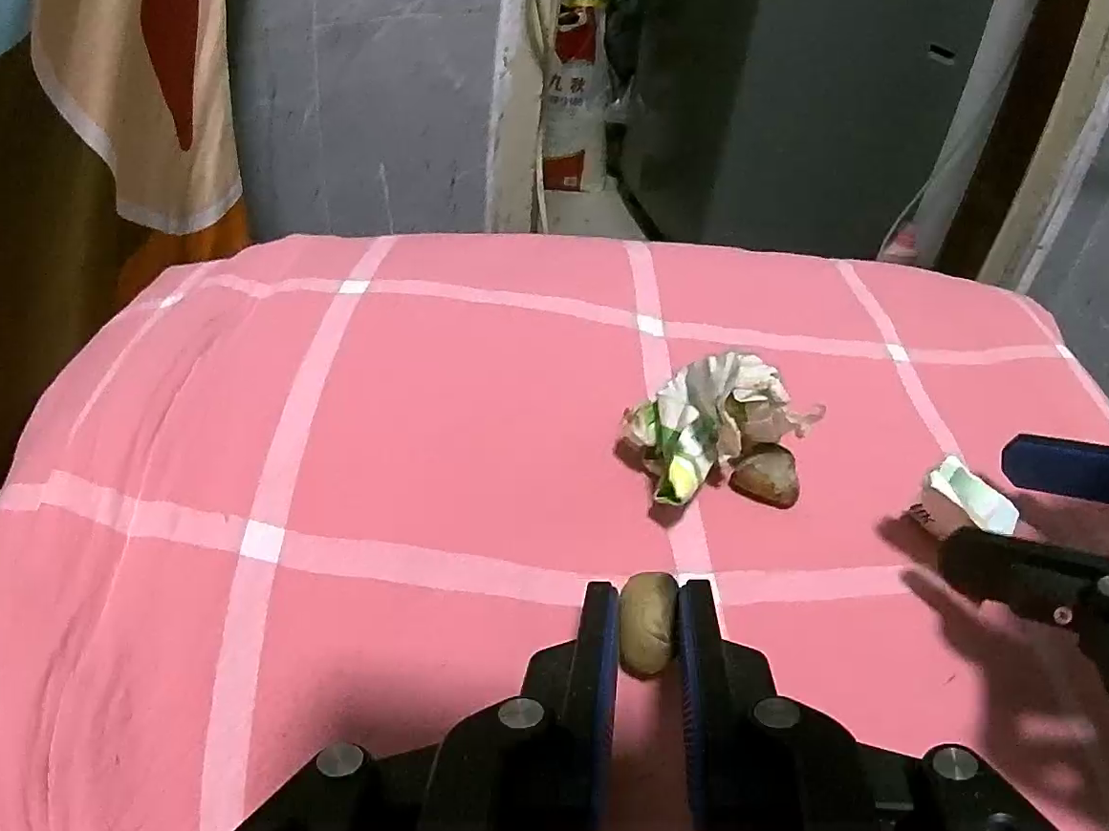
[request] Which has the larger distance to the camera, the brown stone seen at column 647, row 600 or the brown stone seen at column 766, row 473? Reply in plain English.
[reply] I'd go with the brown stone seen at column 766, row 473.
